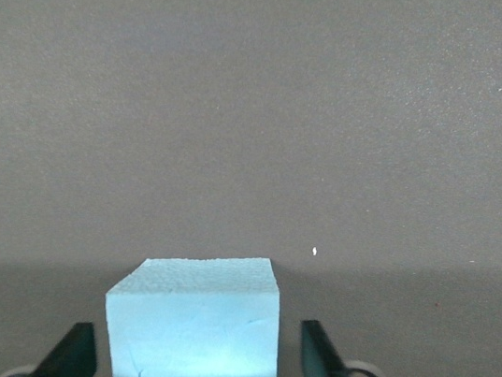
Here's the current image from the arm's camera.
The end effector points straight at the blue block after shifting 0.0 cm left and 2.2 cm up.
